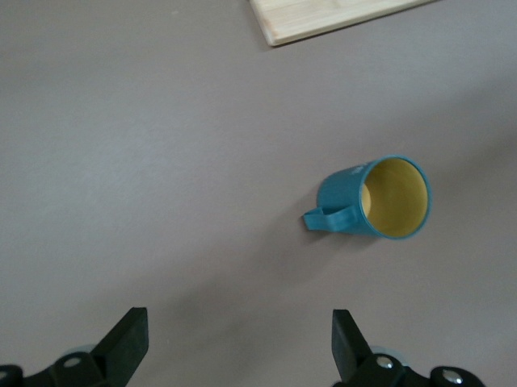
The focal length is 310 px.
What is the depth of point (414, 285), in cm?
41.1
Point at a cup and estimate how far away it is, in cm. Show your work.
Position in the image: (380, 197)
Edge pixels: (319, 188), (430, 200)
Apparent size = √((430 − 319)² + (200 − 188)²) = 112 px
Physical size ≈ 11.6 cm
Depth = focal length × physical size ÷ apparent size = 310 × 11.6 ÷ 112 = 32.1 cm
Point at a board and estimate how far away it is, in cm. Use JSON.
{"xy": [286, 20], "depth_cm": 36.3}
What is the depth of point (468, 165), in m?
0.453
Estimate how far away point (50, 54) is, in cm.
30.3
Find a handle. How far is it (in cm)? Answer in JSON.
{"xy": [325, 219], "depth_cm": 30.2}
